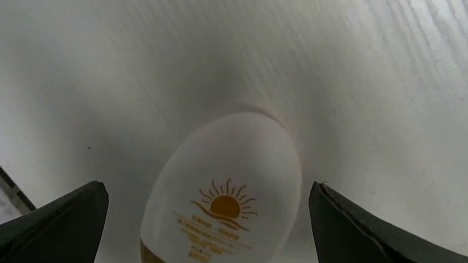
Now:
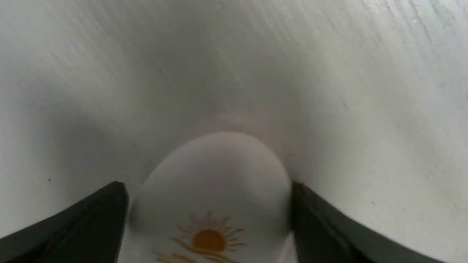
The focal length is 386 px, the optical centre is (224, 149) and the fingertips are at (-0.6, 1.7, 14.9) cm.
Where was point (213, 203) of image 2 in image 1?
[231, 173]
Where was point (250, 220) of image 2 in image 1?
[263, 190]
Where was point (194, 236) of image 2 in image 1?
[212, 202]
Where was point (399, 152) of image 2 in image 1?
[399, 146]
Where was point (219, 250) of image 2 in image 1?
[233, 217]
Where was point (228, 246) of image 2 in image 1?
[241, 214]
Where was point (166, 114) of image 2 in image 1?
[198, 95]
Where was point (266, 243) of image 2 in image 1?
[275, 214]
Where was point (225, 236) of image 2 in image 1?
[239, 203]
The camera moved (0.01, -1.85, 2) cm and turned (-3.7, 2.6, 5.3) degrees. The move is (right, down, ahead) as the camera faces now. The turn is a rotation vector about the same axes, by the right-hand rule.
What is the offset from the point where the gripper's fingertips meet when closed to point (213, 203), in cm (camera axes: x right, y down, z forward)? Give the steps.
In image 1: (231, 173)
Lens distortion: small
Without the rotation = (231, 173) rotated by (3.7, -2.6, -5.3) degrees = (215, 148)
Disparity in y = 148 - 203 = -55 px
Pixels from centre = 148 - 149 = -1 px
Depth = (focal length · move down - pixels from centre · move ahead) / disparity = (386 · (-1.85) - (-1) · 2) / (-55) = (-714.1 - (-2)) / (-55) = -712.1 / (-55) = 12.9 cm
Right of the camera = (x - centre x) · depth / focal length = (213 - 224) · 12.9 / 386 = -0.4 cm
Down from the camera = (y - centre y) · depth / focal length = (203 - 149) · 12.9 / 386 = 1.8 cm
From the fingertips = (right, down, depth) - fingertips = (-0.4, 1.8, 12.9) - (-0.6, 1.7, 14.9) = (0.2, 0.1, -2.0) cm
Is that point where the fingertips would close? maybe
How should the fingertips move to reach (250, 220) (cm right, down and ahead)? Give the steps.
In image 1: (263, 190)
Lens distortion: small
Without the rotation = (263, 190) rotated by (3.7, -2.6, -5.3) degrees = (248, 162)
Disparity in y = 162 - 220 = -58 px
Pixels from centre = 162 - 149 = 13 px
Depth = (focal length · move down - pixels from centre · move ahead) / disparity = (386 · (-1.85) - 13 · 2) / (-58) = (-714.1 - 26) / (-58) = -740.1 / (-58) = 12.8 cm
Right of the camera = (x - centre x) · depth / focal length = (250 - 224) · 12.8 / 386 = 0.9 cm
Down from the camera = (y - centre y) · depth / focal length = (220 - 149) · 12.8 / 386 = 2.4 cm
From the fingertips = (right, down, depth) - fingertips = (0.9, 2.4, 12.8) - (-0.6, 1.7, 14.9) = (1.5, 0.7, -2.1) cm
Is that point where the fingertips would close? maybe
